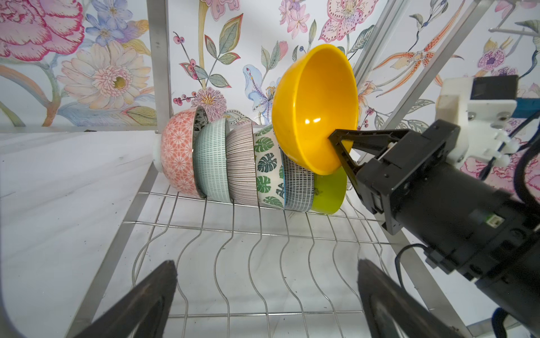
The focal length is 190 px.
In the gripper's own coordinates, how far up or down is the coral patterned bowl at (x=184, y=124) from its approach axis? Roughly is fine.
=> Up: 0.03 m
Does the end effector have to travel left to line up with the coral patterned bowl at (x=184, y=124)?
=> Yes
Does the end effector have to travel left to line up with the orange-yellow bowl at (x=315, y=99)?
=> No
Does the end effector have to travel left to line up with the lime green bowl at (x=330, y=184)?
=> No
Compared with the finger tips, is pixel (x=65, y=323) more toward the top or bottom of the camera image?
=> Bottom
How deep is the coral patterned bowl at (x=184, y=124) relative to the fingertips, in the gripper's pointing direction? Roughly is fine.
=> 0.15 m
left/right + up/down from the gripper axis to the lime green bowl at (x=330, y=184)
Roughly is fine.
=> Right: 0.09 m / down: 0.05 m
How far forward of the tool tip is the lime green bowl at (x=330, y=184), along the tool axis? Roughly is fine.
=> 0.16 m
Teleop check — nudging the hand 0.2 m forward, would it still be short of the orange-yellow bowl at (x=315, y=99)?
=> No
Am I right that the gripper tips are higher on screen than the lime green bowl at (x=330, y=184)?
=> No
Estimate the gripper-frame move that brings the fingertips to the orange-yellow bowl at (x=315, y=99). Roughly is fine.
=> Right: 0.06 m / up: 0.05 m / forward: 0.16 m
